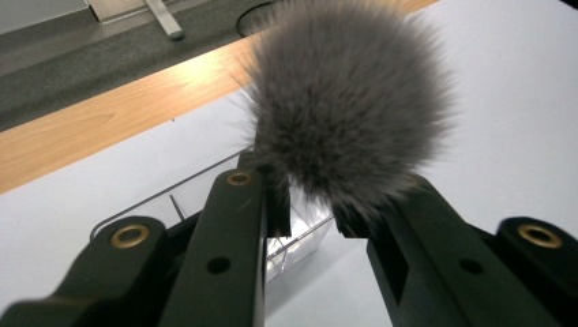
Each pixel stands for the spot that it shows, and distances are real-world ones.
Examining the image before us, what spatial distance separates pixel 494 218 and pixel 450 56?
0.737ft

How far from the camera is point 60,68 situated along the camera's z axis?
1.229m

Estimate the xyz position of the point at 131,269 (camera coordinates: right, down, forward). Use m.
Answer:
(-0.029, 0.020, 0.054)

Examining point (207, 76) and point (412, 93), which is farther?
point (207, 76)

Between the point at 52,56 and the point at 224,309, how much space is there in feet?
5.421

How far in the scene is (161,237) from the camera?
6.3 centimetres

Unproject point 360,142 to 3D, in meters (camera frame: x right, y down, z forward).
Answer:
(0.018, -0.005, 0.071)

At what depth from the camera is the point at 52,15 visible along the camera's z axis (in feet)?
4.503

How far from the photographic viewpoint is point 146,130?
306 mm

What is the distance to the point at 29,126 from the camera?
0.325 m

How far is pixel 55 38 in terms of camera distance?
1.322 m

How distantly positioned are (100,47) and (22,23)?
0.386 m

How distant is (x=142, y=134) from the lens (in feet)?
0.995

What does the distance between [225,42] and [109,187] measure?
1.248 meters

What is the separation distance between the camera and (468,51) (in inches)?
15.49

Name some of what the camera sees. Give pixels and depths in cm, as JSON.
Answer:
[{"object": "grey pompom", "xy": [348, 102], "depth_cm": 7.0}]

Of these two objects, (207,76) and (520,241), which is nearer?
(520,241)
